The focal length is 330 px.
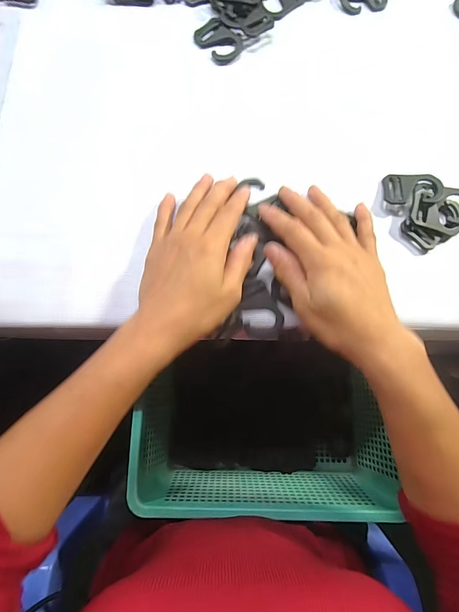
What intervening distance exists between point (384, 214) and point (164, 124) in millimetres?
233

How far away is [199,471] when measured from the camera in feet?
1.392

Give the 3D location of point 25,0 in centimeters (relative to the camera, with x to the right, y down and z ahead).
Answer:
(-21.4, -32.1, 34.4)

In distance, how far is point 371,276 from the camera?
0.245 metres

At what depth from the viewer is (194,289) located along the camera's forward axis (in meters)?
0.229

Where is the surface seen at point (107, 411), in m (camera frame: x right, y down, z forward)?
(-0.082, 0.071, 0.220)

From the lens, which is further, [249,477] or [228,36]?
[249,477]

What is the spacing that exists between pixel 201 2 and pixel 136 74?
0.363ft

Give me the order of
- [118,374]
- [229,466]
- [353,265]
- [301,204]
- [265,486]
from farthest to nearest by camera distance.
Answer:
1. [229,466]
2. [265,486]
3. [301,204]
4. [353,265]
5. [118,374]

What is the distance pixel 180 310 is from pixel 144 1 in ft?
1.146

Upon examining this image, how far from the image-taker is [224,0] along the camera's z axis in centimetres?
33.6

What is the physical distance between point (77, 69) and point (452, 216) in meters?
0.386

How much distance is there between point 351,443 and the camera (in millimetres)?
444

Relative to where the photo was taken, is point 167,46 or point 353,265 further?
point 167,46

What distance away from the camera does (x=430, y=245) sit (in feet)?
0.938

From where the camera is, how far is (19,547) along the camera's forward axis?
0.211 meters

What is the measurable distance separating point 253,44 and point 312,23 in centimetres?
6.9

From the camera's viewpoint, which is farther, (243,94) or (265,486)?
(265,486)

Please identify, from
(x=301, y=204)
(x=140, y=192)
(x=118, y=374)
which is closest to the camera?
(x=118, y=374)

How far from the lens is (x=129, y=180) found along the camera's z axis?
12.80 inches

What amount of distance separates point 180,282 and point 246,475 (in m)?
0.303

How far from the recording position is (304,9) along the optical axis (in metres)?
0.347

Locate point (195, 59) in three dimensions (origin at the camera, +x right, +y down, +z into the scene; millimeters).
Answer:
(-34, -251, 334)
